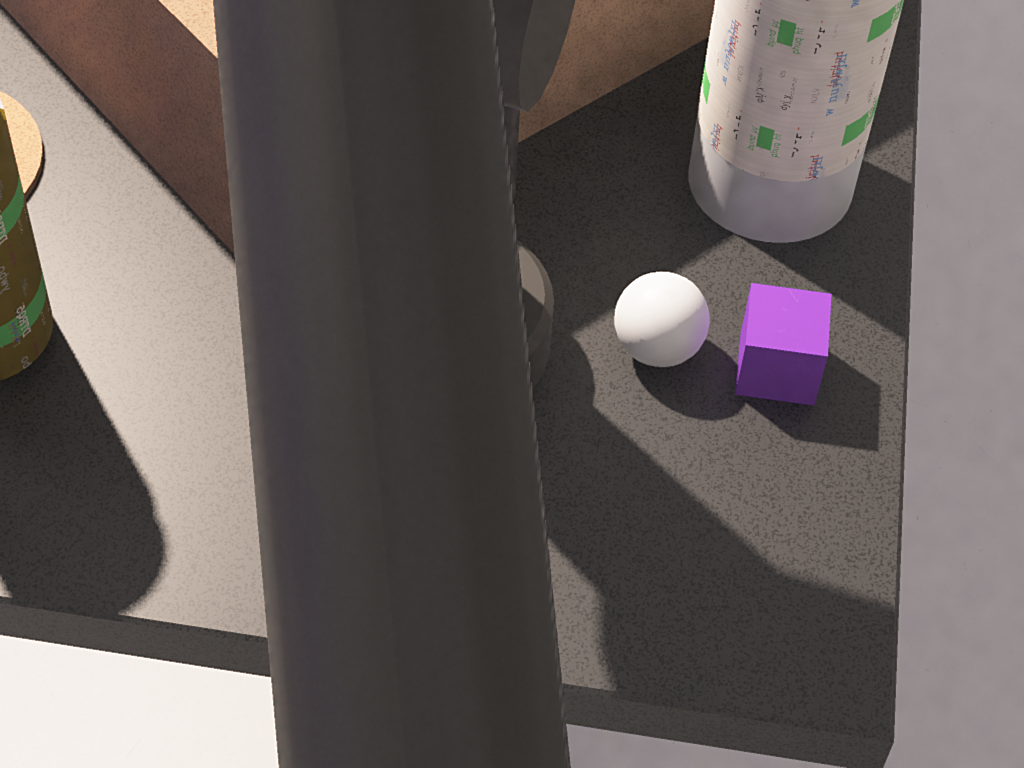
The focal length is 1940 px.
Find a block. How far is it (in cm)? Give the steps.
Location: (783, 344)
Endpoints: (776, 399), (791, 289)
Size in the image = √((791 - 776)² + (399 - 289)²) = 111 px
True size ≈ 4.6 cm
Distance from the camera = focal length · true size / size in the image = 1940 · 4.6 / 111 = 80.4 cm
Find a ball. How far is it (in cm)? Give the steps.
Location: (662, 319)
Endpoints: (615, 319), (709, 319)
Size in the image = 709 - 615 = 94 px
True size ≈ 3.9 cm
Distance from the camera = focal length · true size / size in the image = 1940 · 3.9 / 94 = 80.5 cm
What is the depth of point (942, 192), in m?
1.863
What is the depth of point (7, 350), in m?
0.789
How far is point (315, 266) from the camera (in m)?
0.340
